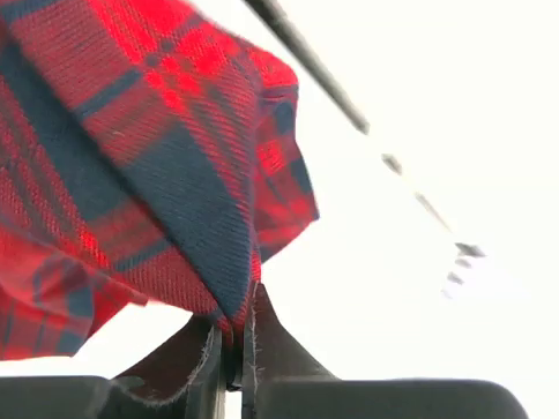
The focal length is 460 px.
Input: Can you measure the spot at pixel (84, 95) to the spot at pixel (360, 79), in cm?
Output: About 46.0 cm
Input: What is the Euclidean distance between the spot at pixel (546, 166) and the spot at pixel (425, 88), in cm?
Output: About 14.6 cm
Input: Give me the direct distance from the spot at pixel (462, 100) to the spot at pixel (353, 277). In cm, please.
Output: About 22.3 cm
Input: what depth is the spot at pixel (462, 100) at
In cm, please.
Output: About 48.5 cm
Input: I need to know if the spot at pixel (84, 95) is closer than 10 cm to the camera. True or false?
Output: False
Input: Estimate the distance between the camera and the spot at pixel (546, 166). In cm, please.
Output: About 47.7 cm
Input: Is the gap between the camera and the spot at pixel (400, 289) smaller than 30 cm? True or false?
Output: False
Input: Work out how far the spot at pixel (425, 88) is from the camera's viewpoint. In cm, please.
Output: About 50.1 cm
